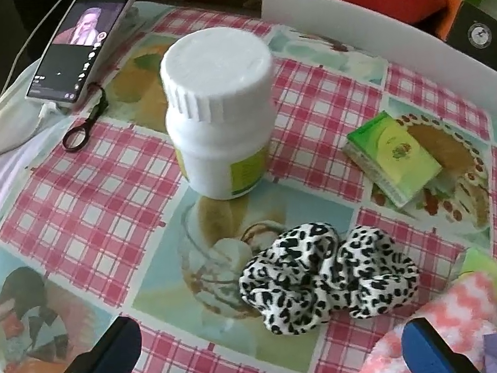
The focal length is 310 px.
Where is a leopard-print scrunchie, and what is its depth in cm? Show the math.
Position in the image: (309, 275)
Endpoints: (240, 294), (404, 254)
Span in the image = √((404 − 240)² + (294 − 254)²) = 169 px
Actual span ≈ 9.5 cm
Distance from the camera = focal length × actual span ÷ span in the image = 310 × 9.5 ÷ 169 = 17.4 cm
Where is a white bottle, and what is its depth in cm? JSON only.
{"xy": [218, 71], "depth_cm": 11.5}
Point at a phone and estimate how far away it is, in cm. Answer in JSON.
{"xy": [63, 73], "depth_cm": 21.5}
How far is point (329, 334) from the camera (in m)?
0.18
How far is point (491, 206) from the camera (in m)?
0.22
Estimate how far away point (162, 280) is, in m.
0.18
